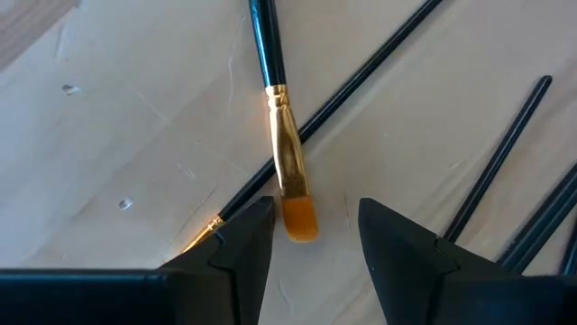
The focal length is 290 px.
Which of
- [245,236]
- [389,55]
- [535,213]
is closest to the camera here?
[245,236]

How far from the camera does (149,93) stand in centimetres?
9.0

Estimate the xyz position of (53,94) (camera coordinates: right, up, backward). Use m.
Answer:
(-0.070, 0.021, -0.085)

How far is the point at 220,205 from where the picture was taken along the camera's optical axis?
9.9 centimetres

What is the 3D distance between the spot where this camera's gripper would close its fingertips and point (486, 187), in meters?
0.069

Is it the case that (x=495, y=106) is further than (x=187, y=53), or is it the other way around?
(x=495, y=106)

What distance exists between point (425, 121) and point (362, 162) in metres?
0.028

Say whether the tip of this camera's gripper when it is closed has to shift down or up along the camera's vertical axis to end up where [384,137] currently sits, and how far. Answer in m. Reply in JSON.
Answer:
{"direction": "up", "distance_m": 0.029}

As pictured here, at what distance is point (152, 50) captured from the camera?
0.289 ft

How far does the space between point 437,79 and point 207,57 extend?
8.1 centimetres

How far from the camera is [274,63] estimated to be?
92 mm

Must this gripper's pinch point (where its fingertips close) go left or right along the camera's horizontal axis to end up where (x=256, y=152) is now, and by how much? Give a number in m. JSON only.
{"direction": "left", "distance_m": 0.021}

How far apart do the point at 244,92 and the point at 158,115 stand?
0.028 meters

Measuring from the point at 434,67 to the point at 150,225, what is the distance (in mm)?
113

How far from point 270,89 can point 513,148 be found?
9.9 cm

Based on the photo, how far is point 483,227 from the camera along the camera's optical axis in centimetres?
11.8

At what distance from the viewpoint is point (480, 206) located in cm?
11.6

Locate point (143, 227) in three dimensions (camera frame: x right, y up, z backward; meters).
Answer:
(-0.048, -0.021, -0.096)

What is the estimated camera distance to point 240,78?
9.4cm

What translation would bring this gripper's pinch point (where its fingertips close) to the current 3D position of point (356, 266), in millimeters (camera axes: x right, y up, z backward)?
(15, -20, -1)

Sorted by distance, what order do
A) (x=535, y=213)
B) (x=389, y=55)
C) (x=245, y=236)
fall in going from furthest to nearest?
1. (x=535, y=213)
2. (x=389, y=55)
3. (x=245, y=236)

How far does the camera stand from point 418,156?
0.108 metres

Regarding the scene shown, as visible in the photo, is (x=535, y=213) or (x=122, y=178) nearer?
(x=122, y=178)

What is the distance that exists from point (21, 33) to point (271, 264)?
103 mm

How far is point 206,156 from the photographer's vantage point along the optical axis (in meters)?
0.096

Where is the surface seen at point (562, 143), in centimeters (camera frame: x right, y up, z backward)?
(11.2, 0.9, -11.8)
